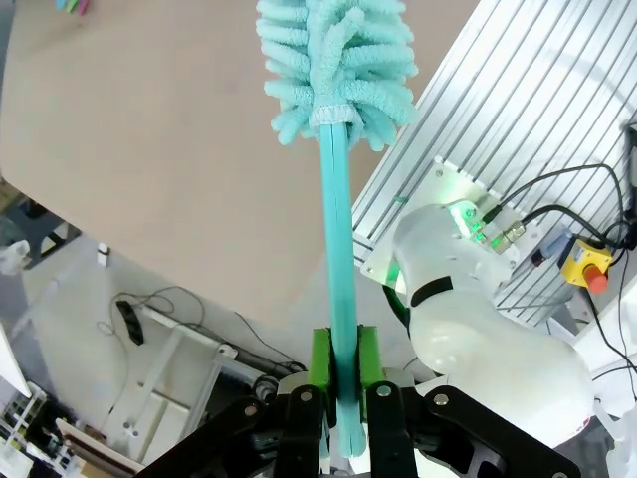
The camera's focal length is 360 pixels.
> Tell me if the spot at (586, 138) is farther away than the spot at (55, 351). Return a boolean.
false
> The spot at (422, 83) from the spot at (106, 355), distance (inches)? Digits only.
110.1
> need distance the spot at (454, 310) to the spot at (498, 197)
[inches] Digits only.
10.2
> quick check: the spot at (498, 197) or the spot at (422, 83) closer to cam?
spot at (422, 83)
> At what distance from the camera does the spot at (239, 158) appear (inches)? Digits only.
16.2
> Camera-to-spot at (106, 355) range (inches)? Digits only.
90.3
